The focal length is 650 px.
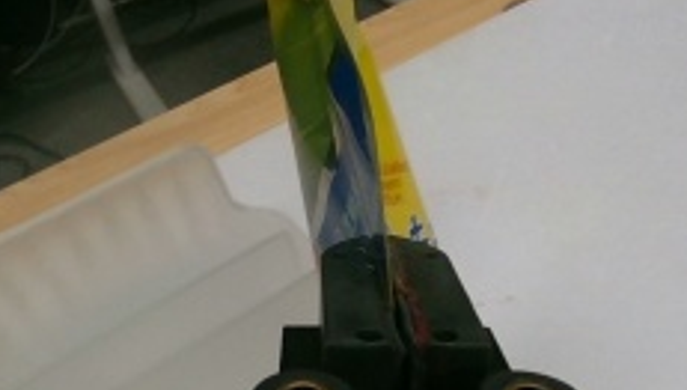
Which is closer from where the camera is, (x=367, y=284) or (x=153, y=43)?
(x=367, y=284)

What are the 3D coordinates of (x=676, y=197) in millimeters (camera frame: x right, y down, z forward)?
(165, 2, 328)

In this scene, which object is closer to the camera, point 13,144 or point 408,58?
point 408,58

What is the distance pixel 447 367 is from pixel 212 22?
70.03 inches

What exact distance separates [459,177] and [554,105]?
0.266 feet

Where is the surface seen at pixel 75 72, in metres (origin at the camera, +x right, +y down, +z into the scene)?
(-0.679, -0.306, 1.637)

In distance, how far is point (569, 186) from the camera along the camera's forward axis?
0.341m

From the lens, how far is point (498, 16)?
0.464m

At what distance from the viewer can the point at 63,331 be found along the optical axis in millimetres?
255

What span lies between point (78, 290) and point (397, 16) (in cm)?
34.3

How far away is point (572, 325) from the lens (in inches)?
11.06

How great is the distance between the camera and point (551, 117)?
1.252 feet

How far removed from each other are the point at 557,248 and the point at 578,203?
3.3 centimetres

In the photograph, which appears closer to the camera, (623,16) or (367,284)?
(367,284)

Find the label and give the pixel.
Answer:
(325, 75)

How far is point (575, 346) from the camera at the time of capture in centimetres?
27.3

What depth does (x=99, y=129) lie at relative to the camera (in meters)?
1.463

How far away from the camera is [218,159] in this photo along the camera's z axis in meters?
0.386
